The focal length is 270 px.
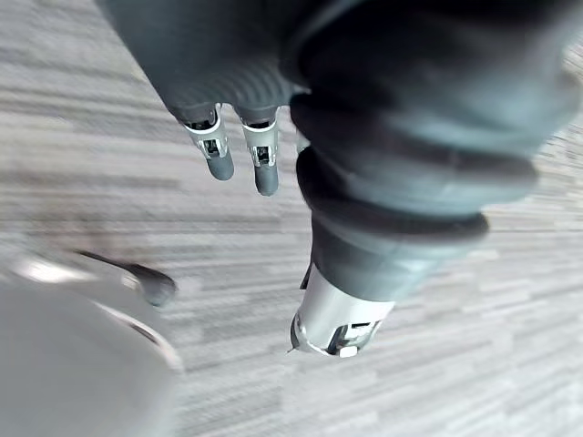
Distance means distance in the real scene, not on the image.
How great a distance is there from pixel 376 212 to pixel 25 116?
0.627 m

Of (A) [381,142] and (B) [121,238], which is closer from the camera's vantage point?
(A) [381,142]

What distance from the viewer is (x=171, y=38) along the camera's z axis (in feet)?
0.206

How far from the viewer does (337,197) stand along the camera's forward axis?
67 mm

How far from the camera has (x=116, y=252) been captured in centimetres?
49.5

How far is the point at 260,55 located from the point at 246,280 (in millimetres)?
560

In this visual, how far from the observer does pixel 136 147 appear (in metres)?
0.508

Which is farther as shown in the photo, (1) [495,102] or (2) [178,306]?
(2) [178,306]

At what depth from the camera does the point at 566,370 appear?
116.9 centimetres

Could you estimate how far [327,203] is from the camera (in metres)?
0.069

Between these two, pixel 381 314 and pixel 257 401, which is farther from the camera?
pixel 257 401

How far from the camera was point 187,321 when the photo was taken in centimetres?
54.4

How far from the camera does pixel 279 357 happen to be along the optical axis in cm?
62.4

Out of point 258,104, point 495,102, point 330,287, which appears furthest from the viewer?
point 330,287

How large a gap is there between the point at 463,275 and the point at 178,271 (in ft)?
2.755

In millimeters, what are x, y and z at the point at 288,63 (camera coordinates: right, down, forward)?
(-2, -37, 61)

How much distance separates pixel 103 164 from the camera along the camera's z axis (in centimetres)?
48.8

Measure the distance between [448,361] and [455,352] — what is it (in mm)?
39

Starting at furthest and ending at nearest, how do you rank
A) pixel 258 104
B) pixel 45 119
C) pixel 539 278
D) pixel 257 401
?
pixel 539 278, pixel 257 401, pixel 45 119, pixel 258 104

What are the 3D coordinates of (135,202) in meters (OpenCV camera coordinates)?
(-0.301, -0.049, 0.508)

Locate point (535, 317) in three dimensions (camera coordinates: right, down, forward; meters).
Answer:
(0.910, 0.338, 1.061)

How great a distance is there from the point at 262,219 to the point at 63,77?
0.425 metres

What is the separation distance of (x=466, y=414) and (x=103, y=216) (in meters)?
1.154
